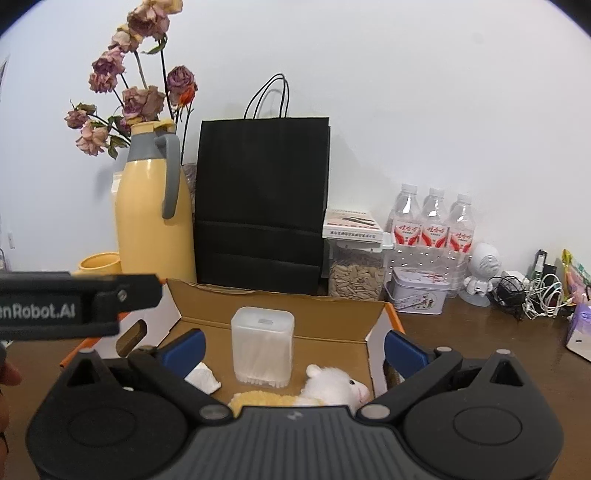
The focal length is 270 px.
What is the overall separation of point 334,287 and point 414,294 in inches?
5.83

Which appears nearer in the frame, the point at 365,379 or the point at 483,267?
the point at 365,379

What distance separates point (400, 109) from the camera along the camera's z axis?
47.1 centimetres

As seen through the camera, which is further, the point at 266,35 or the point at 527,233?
the point at 527,233

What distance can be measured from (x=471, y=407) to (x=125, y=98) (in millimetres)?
554

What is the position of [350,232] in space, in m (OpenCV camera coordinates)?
(0.085, -0.054, 0.425)

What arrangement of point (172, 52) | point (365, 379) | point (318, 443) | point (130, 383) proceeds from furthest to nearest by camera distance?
point (172, 52) > point (365, 379) > point (130, 383) > point (318, 443)

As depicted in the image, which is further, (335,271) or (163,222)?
(335,271)

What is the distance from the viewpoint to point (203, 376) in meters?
0.281

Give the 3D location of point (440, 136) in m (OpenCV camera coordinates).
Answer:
(0.303, -0.274, 0.474)

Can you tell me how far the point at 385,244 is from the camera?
0.439m

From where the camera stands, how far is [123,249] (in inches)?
15.52

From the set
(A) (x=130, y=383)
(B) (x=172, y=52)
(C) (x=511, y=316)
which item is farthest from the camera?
(B) (x=172, y=52)

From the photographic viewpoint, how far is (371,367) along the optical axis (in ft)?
1.062

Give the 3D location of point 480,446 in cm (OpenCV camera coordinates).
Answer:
(3.7, 3.7, 3.7)

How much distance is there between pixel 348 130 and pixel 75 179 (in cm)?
85.7

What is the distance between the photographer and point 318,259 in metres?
0.490

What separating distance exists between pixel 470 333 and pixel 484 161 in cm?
37.1

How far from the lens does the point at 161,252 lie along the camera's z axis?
39.5cm

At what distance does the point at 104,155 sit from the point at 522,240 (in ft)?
3.789

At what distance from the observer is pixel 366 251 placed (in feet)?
1.475

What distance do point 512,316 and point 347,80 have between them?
0.611 m

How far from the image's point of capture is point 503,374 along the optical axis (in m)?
0.067
